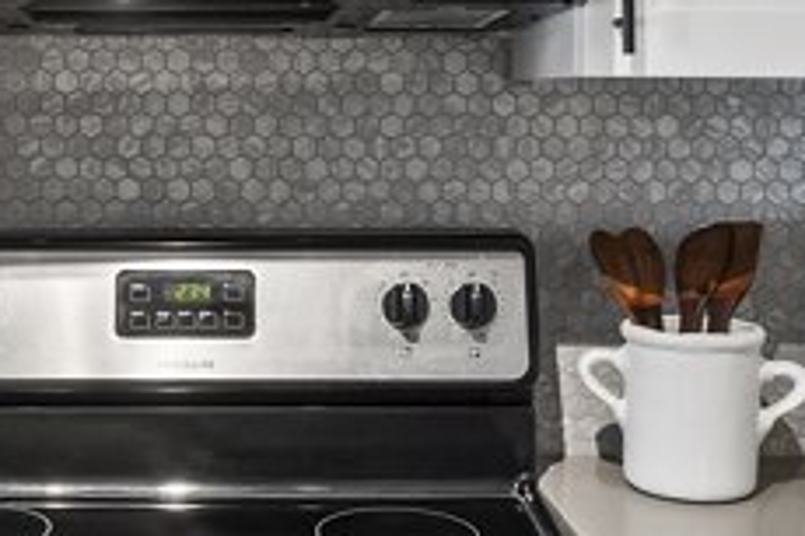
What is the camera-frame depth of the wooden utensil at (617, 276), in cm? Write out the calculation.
Edges: (633, 227), (634, 324)
Real span across the line of sight: about 10.9 cm
Span in the image = sqrt((634 - 633)^2 + (324 - 227)^2) = 97 px
Focal length: about 1360 px
Distance from the camera = focal length * real span / span in the image = 1360 * 10.9 / 97 = 152.8 cm
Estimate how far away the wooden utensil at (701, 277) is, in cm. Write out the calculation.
Edges: (707, 225), (684, 332)
Real span across the line of sight: about 12.0 cm
Span in the image = sqrt((707 - 684)^2 + (332 - 225)^2) = 109 px
Distance from the camera = focal length * real span / span in the image = 1360 * 12.0 / 109 = 149.7 cm
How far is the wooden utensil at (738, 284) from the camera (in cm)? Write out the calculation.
Edges: (742, 220), (725, 332)
Real span across the line of sight: about 12.4 cm
Span in the image = sqrt((742 - 725)^2 + (332 - 220)^2) = 113 px
Distance from the camera = focal length * real span / span in the image = 1360 * 12.4 / 113 = 149.2 cm
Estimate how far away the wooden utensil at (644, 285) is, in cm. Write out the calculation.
Edges: (641, 228), (652, 329)
Real span across the line of sight: about 11.4 cm
Span in the image = sqrt((652 - 641)^2 + (329 - 228)^2) = 102 px
Distance from the camera = focal length * real span / span in the image = 1360 * 11.4 / 102 = 152.0 cm
